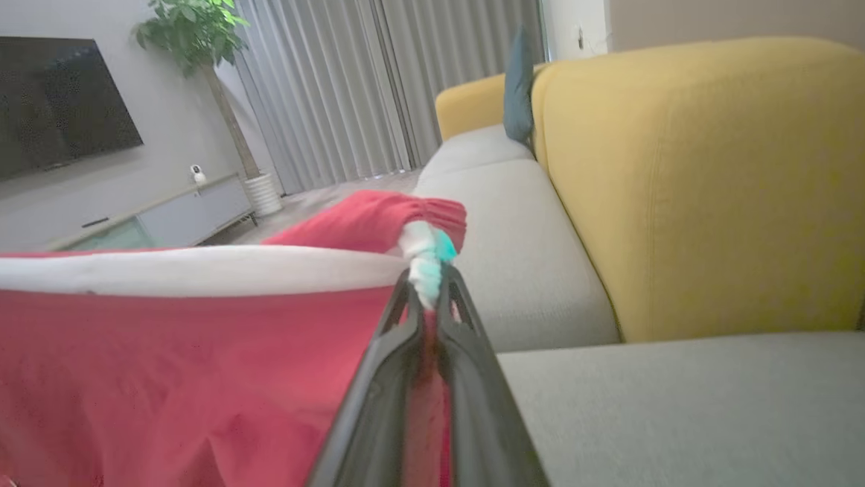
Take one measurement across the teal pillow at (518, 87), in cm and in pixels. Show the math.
Real size ~ 50.6 cm
Endpoints: (518, 30), (518, 141)
Size in pixels = 141 - 30 = 111 px
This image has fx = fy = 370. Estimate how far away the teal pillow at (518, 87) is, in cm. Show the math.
Distance from the camera = focal length * real size / size in pixels = 370 * 50.6 / 111 = 168.7 cm
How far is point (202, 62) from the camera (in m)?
3.112
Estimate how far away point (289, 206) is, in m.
3.644
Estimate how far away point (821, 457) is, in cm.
28.2
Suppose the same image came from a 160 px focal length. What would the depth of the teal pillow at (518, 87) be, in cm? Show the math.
Distance from the camera = focal length * real size / size in pixels = 160 * 50.6 / 111 = 72.9 cm
